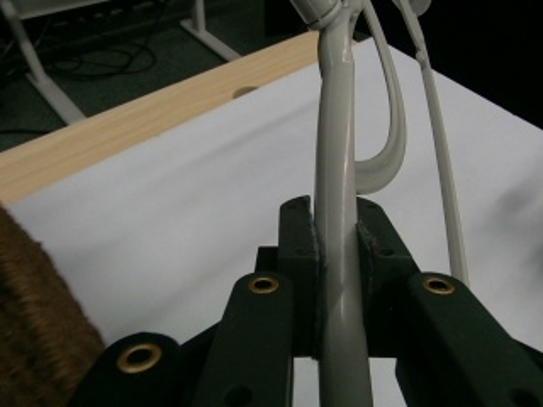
Prompt: Which is closer: the surface at (216, 34), the bar located at (338, 211)?
Response: the bar located at (338, 211)

Prompt: Work out how far the surface at (184, 105) is from the camera's viewpoint. [cm] A rough figure will do.
Response: 51 centimetres

Prompt: The surface at (106, 345) closer than 20 centimetres to the lens? Return a boolean.
Response: false

Prompt: Tell me how far into the scene the surface at (29, 295) sits, measured from the camera. [cm] A rough figure will do.
Response: 17 centimetres

